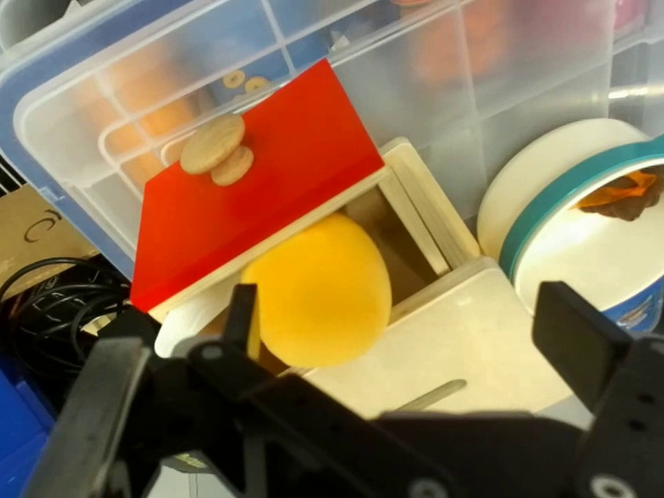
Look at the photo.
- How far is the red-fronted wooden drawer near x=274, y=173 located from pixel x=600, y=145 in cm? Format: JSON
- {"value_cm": 20.6}
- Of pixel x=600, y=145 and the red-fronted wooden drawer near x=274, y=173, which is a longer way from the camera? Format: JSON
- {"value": "pixel x=600, y=145"}
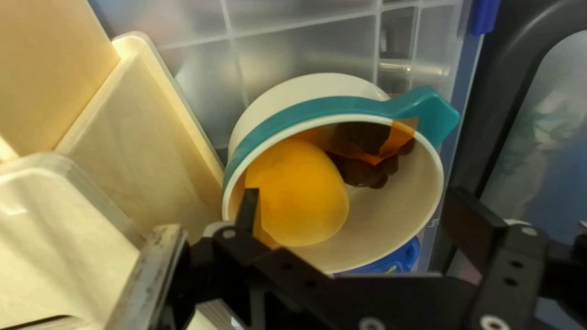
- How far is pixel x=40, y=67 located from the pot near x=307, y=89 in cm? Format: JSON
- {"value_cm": 11.9}
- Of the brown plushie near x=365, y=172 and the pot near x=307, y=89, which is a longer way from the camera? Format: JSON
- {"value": "brown plushie"}
